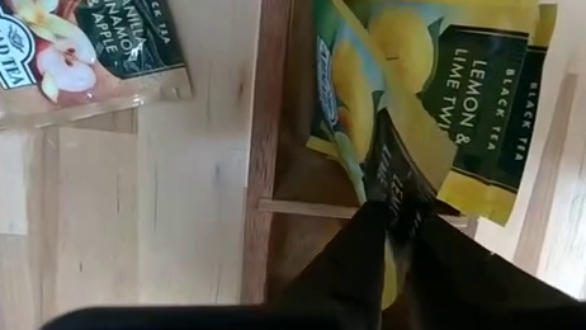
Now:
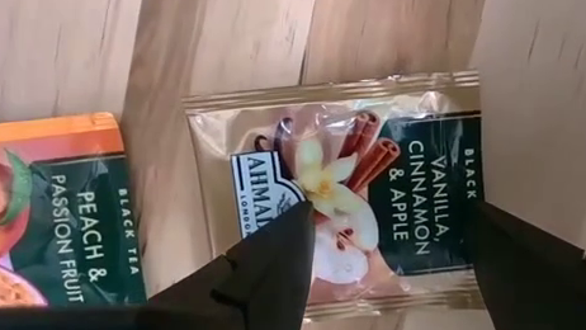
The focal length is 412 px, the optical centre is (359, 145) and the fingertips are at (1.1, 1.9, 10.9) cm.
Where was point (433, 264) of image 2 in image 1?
[142, 68]
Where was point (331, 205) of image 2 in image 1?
[50, 31]
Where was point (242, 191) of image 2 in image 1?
out of view
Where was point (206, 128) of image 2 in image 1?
out of view
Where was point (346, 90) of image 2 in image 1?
out of view
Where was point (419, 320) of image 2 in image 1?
[147, 109]
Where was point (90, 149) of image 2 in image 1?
out of view
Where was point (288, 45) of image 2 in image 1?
out of view
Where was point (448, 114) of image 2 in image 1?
out of view
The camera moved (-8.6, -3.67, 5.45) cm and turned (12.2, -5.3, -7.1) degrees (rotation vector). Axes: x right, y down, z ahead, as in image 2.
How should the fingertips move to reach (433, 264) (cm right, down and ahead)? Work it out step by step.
Same point in image 1: (142, 68)
Lens distortion: small
With the camera's turn undone = (142, 68) rotated by (-12.2, 5.3, 7.1) degrees = (198, 136)
Shift in x = 198 - 433 = -235 px
Pixels from centre = 198 - 359 = -161 px
Depth = (focal length × move right - pixels from centre × move ahead) / shift = (412 × (-8.6) - (-161) × 5.45) / (-235) = (-3543.2 - (-877.45)) / (-235) = -2665.75 / (-235) = 11.3 cm
Right of the camera = (x - centre x) × depth / focal length = (433 - 359) × 11.3 / 412 = 2.0 cm
Down from the camera = (y - centre y) × depth / focal length = (264 - 145) × 11.3 / 412 = 3.3 cm
Offset = (right, down, depth) - fingertips = (2.0, 3.3, 11.3) - (1.1, 1.9, 10.9) = (0.9, 1.4, 0.4) cm
If I closed now, would that point be between the fingertips? maybe
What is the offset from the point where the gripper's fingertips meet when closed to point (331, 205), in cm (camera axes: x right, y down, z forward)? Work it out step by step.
Same point in image 1: (50, 31)
Lens distortion: small
With the camera's turn undone = (50, 31) rotated by (-12.2, 5.3, 7.1) degrees = (126, 94)
Shift in x = 126 - 331 = -205 px
Pixels from centre = 126 - 359 = -233 px
Depth = (focal length × move right - pixels from centre × move ahead) / shift = (412 × (-8.6) - (-233) × 5.45) / (-205) = (-3543.2 - (-1269.85)) / (-205) = -2273.35 / (-205) = 11.1 cm
Right of the camera = (x - centre x) × depth / focal length = (331 - 359) × 11.1 / 412 = -0.8 cm
Down from the camera = (y - centre y) × depth / focal length = (205 - 145) × 11.1 / 412 = 1.6 cm
Offset = (right, down, depth) - fingertips = (-0.8, 1.6, 11.1) - (1.1, 1.9, 10.9) = (-1.9, -0.3, 0.2) cm
If I closed now, would that point be between the fingertips? yes
